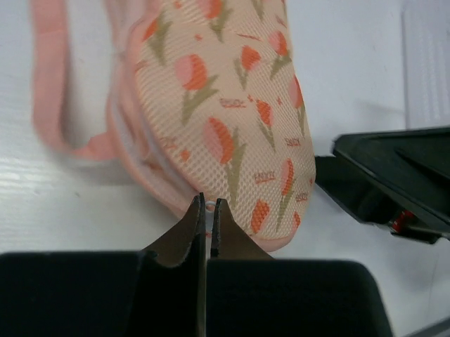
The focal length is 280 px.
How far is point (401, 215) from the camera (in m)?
0.210
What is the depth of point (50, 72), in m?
0.185
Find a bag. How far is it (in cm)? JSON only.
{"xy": [207, 116], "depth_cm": 15.9}
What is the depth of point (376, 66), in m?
0.413
